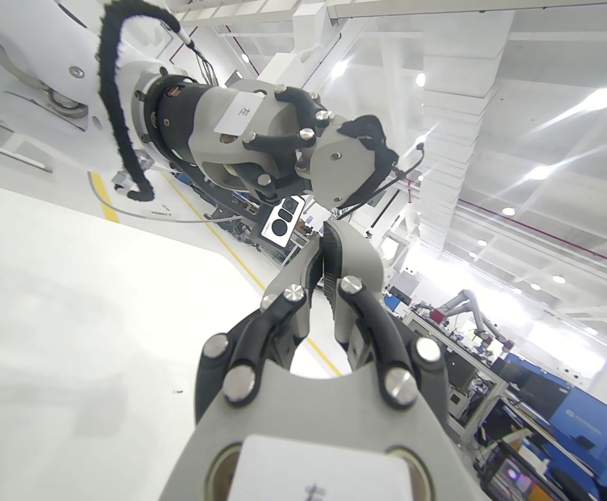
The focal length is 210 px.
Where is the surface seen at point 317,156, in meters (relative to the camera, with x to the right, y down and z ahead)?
(-0.003, -0.043, 0.118)

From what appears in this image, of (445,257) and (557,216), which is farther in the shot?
(445,257)

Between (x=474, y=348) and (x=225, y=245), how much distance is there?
4007 mm

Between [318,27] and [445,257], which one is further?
[445,257]

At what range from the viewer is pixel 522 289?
627.2 centimetres

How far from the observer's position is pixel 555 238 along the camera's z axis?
5079mm

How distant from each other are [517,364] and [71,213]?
4503 mm

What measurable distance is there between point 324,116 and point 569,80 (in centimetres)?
514.6

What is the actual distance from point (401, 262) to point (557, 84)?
5355 mm

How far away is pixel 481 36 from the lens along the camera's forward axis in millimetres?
3151

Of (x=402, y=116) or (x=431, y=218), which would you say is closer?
(x=402, y=116)

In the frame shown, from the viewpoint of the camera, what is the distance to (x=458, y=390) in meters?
2.726

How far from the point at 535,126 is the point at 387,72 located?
2.884 metres

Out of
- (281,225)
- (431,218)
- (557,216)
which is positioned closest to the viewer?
(281,225)

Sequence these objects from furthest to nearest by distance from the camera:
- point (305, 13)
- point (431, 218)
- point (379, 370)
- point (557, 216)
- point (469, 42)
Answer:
point (431, 218) > point (557, 216) > point (305, 13) > point (469, 42) > point (379, 370)

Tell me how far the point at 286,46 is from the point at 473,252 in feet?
26.206

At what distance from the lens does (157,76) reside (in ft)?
0.488

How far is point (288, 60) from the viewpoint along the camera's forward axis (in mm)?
4189

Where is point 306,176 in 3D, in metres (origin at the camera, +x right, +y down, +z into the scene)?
(-0.009, -0.036, 0.131)

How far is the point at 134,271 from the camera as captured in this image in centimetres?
44.2

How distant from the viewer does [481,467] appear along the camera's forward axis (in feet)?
6.656

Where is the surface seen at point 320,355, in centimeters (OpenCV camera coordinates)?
(-1.0, 125.1, 218.2)

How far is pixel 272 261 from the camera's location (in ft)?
13.420
